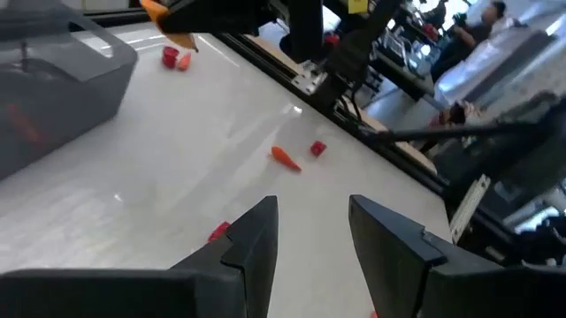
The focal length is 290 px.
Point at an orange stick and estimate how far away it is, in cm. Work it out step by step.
Position in the image: (279, 155)
Endpoints: (272, 147), (294, 170)
Size in pixels = √((294 − 272)² + (170 − 147)²) = 32 px
True size ≈ 5.0 cm
Distance from the camera = focal length × true size ÷ size in pixels = 290 × 5.0 ÷ 32 = 45.3 cm
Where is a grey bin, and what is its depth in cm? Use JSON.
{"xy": [59, 89], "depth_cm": 23.8}
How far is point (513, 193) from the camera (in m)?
1.789
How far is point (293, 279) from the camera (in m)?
0.321
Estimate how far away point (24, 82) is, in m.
0.314
